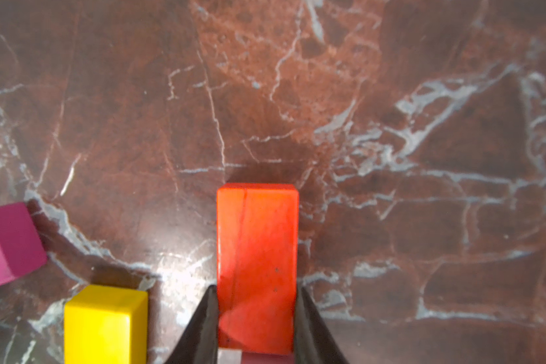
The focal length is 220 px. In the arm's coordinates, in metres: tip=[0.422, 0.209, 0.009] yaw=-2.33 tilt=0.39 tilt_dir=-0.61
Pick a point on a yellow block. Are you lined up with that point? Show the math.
Yellow block: pixel (106, 312)
Where the gripper would land: (255, 294)
Offset right in the picture ≈ -0.060 m
Offset up in the picture ≈ -0.004 m
Picture right, in the arm's axes = (cos(yaw), sin(yaw)) = (cos(-2.33), sin(-2.33)) = (-0.688, -0.725)
Picture up, in the arm's axes = (-sin(yaw), cos(yaw)) = (0.725, -0.688)
Move = offset right × picture right + offset up × picture up = -0.060 × (-0.688, -0.725) + (-0.004) × (0.725, -0.688) = (0.038, 0.046) m
New position = tip + move = (0.422, 0.209) + (0.038, 0.046) = (0.460, 0.255) m
Length of the move = √(0.038² + 0.046²) = 0.060 m
Lined up (within 0.02 m)? 0.060 ≥ 0.02, so no
